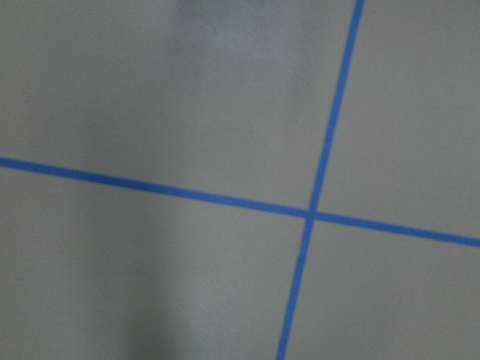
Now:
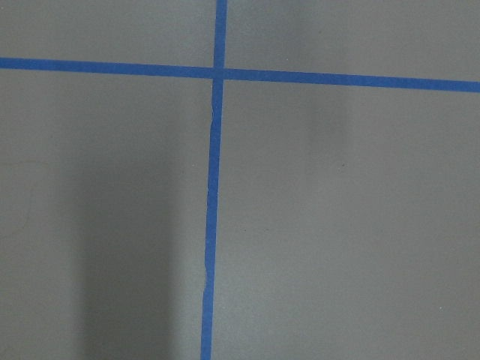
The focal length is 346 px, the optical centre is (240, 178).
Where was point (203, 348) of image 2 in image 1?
out of view
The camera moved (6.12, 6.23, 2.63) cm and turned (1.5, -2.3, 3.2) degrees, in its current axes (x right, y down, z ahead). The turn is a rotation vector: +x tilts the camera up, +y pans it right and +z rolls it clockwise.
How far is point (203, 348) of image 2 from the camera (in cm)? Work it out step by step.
Same point in image 1: out of view, so can't triangulate
Depth by eye ≈ 33.7 cm
